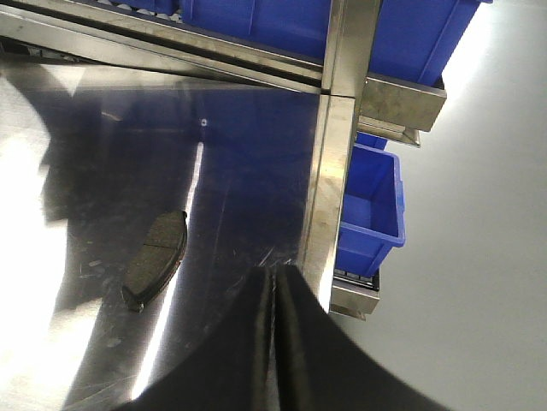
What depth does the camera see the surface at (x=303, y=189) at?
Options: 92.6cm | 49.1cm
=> 49.1cm
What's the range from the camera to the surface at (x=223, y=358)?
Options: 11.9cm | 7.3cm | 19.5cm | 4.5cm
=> 7.3cm
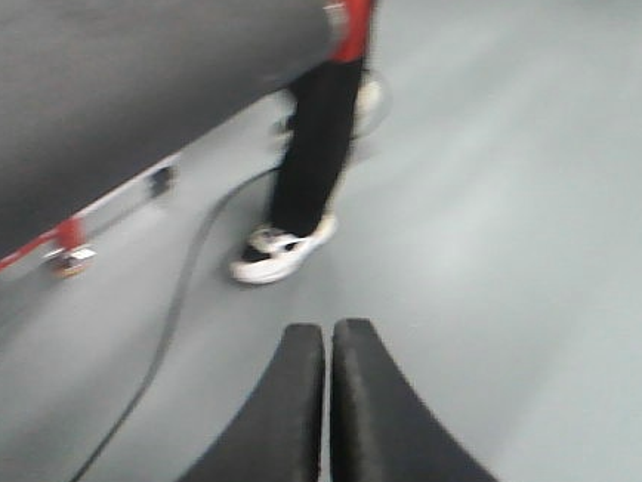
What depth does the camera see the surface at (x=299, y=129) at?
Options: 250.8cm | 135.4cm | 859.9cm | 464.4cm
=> 135.4cm
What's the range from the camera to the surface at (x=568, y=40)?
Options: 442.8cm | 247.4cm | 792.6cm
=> 247.4cm
